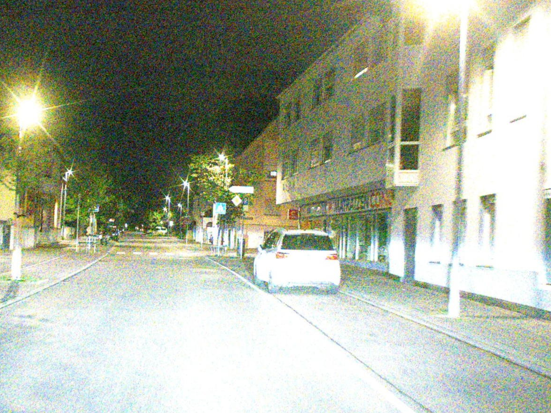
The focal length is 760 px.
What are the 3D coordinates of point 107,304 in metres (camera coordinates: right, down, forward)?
(-3.49, 1.94, 15.54)

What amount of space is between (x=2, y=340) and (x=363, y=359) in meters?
4.93

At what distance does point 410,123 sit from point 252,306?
10.4 meters

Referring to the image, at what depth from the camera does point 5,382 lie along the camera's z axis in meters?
7.55

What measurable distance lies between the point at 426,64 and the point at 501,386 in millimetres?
16335

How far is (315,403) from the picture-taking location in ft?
23.1

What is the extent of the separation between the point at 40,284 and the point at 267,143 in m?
43.1

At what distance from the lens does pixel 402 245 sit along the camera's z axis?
82.0ft

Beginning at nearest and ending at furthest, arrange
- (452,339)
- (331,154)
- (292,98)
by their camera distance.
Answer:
(452,339), (331,154), (292,98)

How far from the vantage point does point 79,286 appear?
20.3 m

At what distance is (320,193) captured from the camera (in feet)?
120

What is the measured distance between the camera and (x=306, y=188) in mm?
39565

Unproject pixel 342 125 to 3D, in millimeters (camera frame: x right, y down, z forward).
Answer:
(2864, -3338, 33425)

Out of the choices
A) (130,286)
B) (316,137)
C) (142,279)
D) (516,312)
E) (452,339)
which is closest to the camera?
(452,339)

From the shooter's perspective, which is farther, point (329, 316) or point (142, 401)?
point (329, 316)

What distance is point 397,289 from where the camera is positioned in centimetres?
2075

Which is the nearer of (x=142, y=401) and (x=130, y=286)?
(x=142, y=401)

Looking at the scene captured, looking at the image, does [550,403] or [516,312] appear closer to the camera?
[550,403]

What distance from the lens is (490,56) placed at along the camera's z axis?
17982 millimetres

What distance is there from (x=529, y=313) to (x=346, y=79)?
19.5 meters

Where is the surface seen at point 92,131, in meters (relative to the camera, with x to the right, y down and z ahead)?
(-10.79, -4.26, 44.33)

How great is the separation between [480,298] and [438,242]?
4.14 metres

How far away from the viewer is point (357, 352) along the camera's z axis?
33.2 feet
